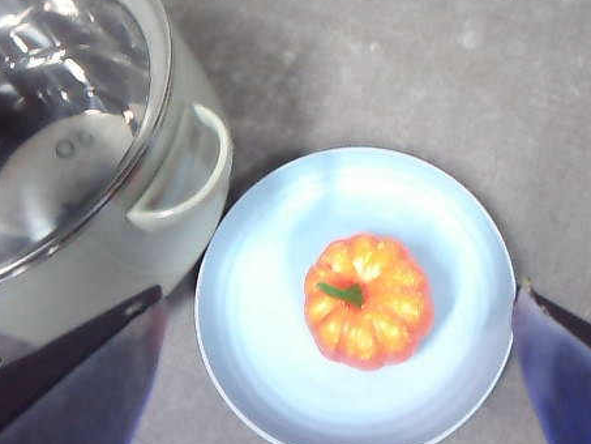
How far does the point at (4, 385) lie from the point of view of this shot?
It's 8.9cm away.
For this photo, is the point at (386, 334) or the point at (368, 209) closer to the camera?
The point at (386, 334), I think.
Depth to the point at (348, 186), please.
Depth: 41.5cm.
